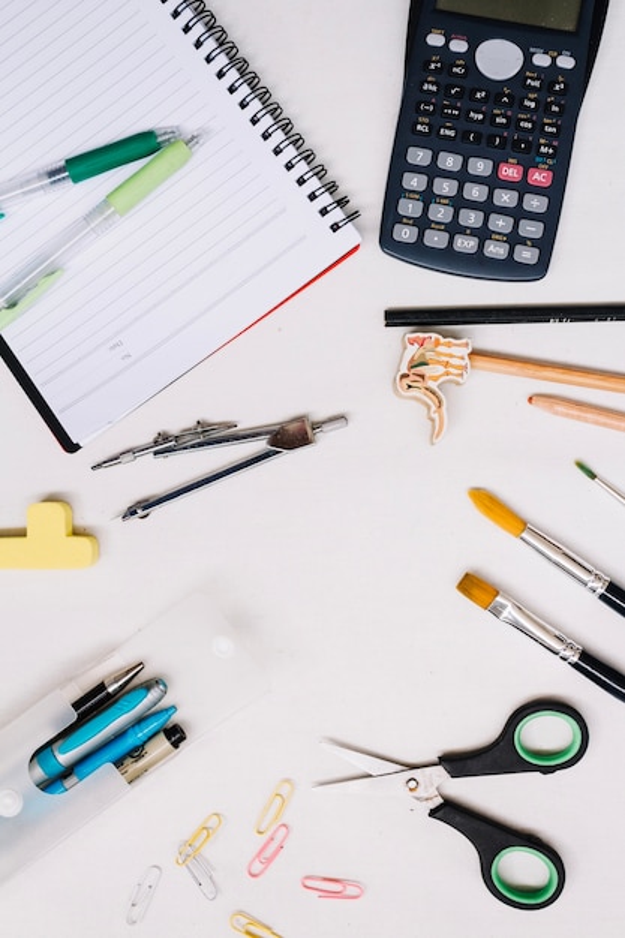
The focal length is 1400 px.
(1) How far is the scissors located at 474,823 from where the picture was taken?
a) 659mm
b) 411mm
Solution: a
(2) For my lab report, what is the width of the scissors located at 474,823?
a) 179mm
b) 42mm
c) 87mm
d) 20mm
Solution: c
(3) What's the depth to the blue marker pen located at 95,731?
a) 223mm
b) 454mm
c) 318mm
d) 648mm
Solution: d
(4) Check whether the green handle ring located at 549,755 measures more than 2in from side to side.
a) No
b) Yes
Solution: a
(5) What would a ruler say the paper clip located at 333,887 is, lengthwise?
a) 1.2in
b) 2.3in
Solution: a
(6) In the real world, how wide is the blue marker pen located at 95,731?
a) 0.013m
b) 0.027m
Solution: a
